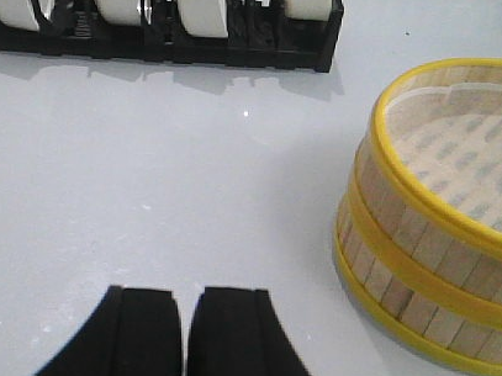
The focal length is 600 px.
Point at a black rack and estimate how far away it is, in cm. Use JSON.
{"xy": [265, 38], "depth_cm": 70.6}
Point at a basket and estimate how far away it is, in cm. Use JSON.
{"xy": [458, 222], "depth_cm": 36.3}
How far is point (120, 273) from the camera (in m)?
0.482
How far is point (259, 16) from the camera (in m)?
0.739
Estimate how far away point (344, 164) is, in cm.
59.1
